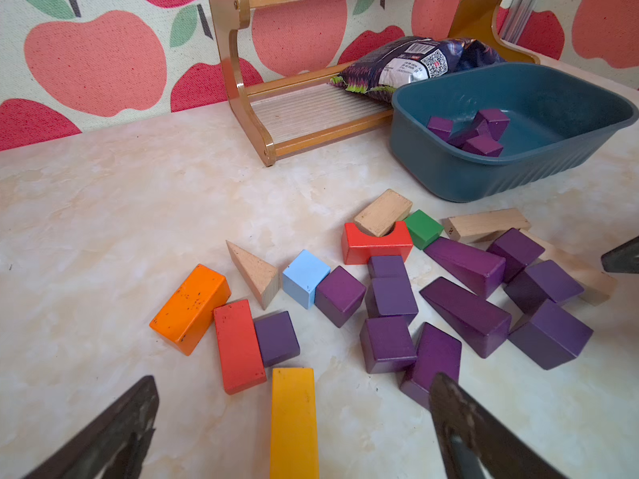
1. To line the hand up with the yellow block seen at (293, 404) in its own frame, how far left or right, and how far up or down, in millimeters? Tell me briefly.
It's 2 mm right and 86 mm down.
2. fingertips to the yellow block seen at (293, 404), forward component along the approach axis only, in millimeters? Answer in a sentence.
The fingertips would draw level with the yellow block seen at (293, 404) after a forward move of 48 mm.
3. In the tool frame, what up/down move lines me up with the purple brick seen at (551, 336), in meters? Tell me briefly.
The gripper should go 0.054 m down.
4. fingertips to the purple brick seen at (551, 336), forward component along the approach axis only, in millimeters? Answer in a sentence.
The fingertips would draw level with the purple brick seen at (551, 336) after a forward move of 72 mm.
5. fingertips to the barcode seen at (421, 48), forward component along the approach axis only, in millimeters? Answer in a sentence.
The fingertips would draw level with the barcode seen at (421, 48) after a forward move of 384 mm.
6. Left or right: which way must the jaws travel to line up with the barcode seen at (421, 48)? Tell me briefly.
The barcode seen at (421, 48) lies to the gripper's right.
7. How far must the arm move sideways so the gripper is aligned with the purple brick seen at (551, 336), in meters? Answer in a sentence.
The side-to-side move that centers the gripper on the purple brick seen at (551, 336) is 0.180 m right.
